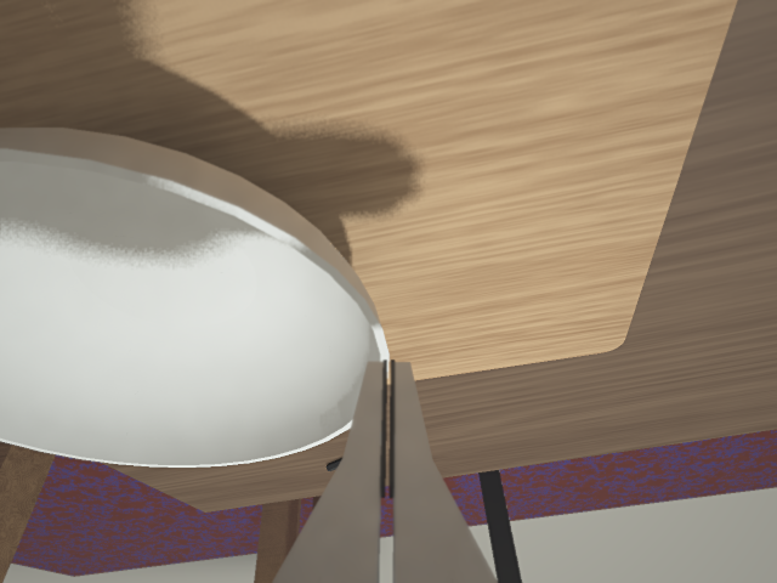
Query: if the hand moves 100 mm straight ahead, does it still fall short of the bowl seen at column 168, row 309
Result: No.
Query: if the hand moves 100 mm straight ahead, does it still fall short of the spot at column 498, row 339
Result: No.
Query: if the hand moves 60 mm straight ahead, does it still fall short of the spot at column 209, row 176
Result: No.
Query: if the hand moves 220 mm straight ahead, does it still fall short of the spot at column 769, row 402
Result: No.
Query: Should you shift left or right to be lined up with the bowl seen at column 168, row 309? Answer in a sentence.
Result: Horizontally, the bowl seen at column 168, row 309 is offset from the gripper to the left.
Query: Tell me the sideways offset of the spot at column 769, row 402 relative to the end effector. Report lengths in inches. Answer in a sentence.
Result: Compared with the fingertips, the spot at column 769, row 402 sits off to the side by 10.7 in right.
